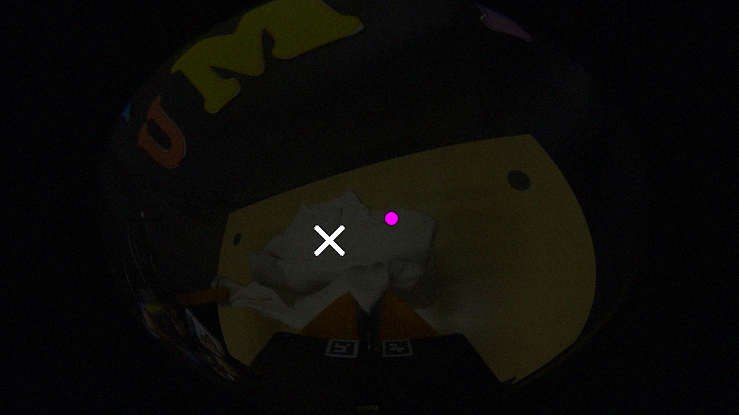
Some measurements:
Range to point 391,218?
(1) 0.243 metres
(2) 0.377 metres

2

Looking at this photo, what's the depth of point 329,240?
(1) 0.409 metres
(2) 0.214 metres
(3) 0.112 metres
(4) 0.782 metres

1

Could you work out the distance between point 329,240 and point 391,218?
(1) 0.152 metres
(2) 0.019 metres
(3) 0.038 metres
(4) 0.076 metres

1

